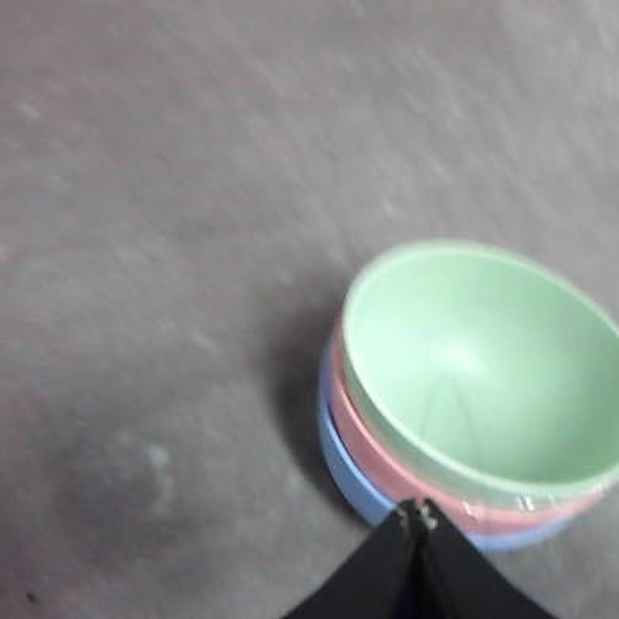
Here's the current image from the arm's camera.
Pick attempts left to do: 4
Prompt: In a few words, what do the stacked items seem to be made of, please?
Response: Smooth, coloured plastic

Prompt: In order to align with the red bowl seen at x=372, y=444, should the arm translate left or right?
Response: left

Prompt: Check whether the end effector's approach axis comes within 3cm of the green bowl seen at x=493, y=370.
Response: no

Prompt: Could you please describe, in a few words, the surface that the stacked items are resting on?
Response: A plain, dark greyish surface

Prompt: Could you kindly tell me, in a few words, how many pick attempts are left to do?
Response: 4 pick attempts

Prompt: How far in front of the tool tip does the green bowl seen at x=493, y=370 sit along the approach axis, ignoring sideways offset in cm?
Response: 27.5

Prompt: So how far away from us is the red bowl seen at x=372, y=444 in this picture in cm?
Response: 30.3

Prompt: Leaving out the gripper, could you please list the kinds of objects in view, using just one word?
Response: Bowls

